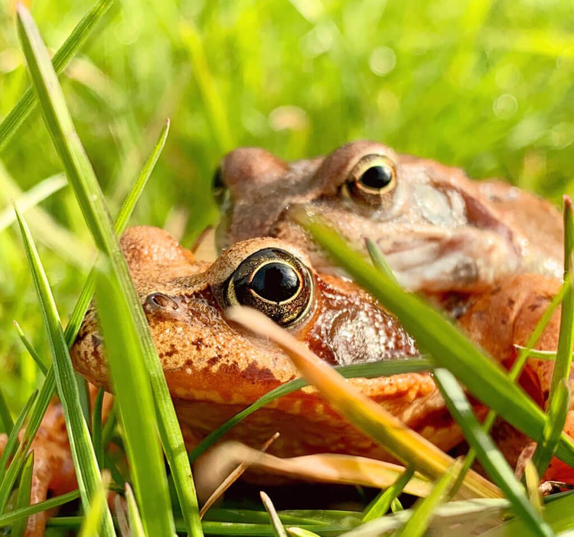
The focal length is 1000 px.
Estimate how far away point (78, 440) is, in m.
0.083
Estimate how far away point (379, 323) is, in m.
0.109
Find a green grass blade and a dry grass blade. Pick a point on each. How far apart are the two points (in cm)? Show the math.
Green grass blade: at (301, 384), depth ≈ 8.6 cm
Dry grass blade: at (360, 407), depth ≈ 8.0 cm
Offset in the image plane ≈ 0.5 cm
Depth offset = 8.6 − 8.0 = 0.6 cm
Distance = √(offset in the image plane² + depth offset²) = √(0.5² + 0.6²) = 0.8 cm
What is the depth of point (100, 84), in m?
0.179
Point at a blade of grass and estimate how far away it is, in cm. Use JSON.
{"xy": [110, 249], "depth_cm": 7.7}
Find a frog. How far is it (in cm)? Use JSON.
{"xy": [394, 214], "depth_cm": 13.1}
